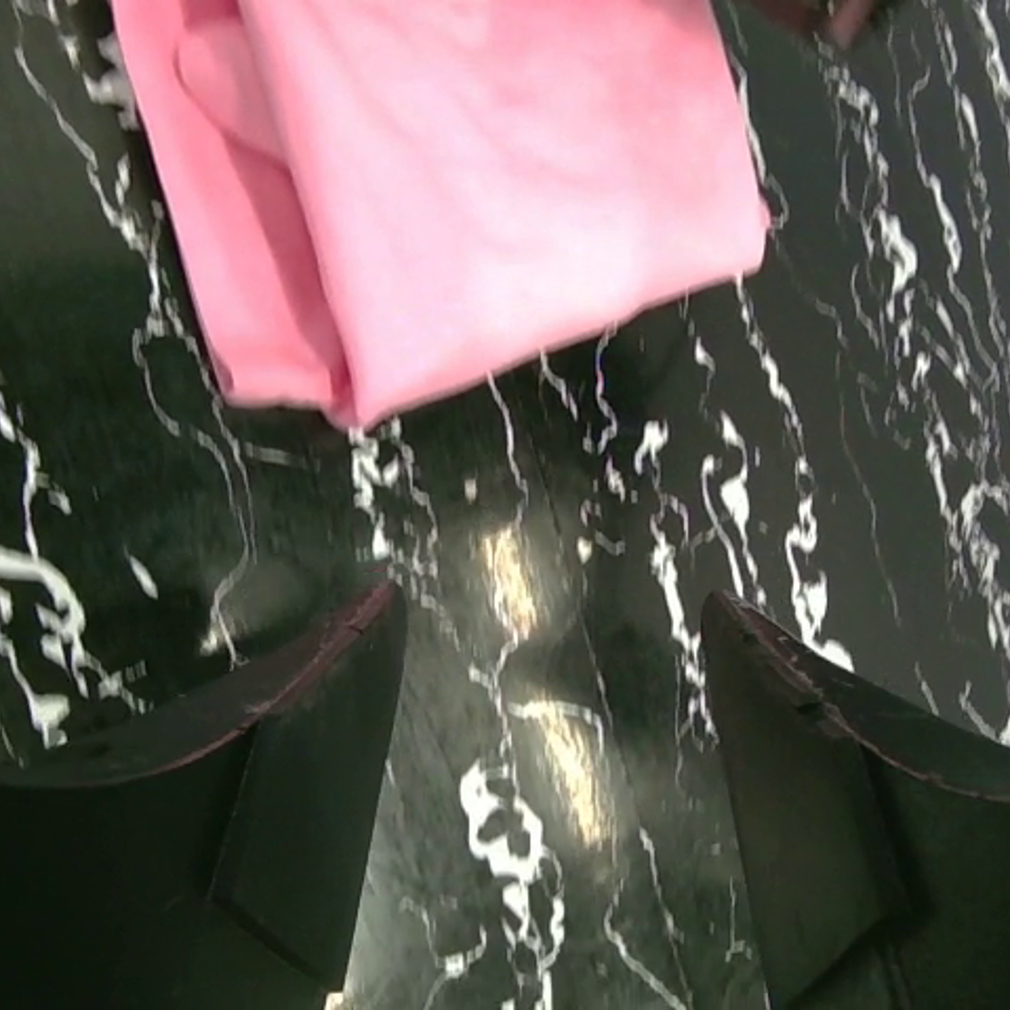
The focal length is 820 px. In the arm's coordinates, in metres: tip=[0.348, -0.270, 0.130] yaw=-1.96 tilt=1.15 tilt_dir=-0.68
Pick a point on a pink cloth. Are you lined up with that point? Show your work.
Pink cloth: at (423, 194)
Spot straight below the gripper: (344, 638)
Error right in the picture ~ -0.001 m
Error up in the picture ~ 0.122 m
Picture right, in the arm's axes = (cos(yaw), sin(yaw)) = (cos(-1.96), sin(-1.96)) = (-0.379, -0.925)
Picture up, in the arm's axes = (-sin(yaw), cos(yaw)) = (0.925, -0.379)
Move = error right * picture right + error up * picture up = -0.001 * (-0.379, -0.925) + 0.122 * (0.925, -0.379) = (0.113, -0.045) m
New position = tip + move = (0.348, -0.270) + (0.113, -0.045) = (0.461, -0.315) m
Length of the move = sqrt(0.113**2 + (-0.045)**2) = 0.122 m
Lined up (within 0.02 m)? 0.122 >= 0.02, so no
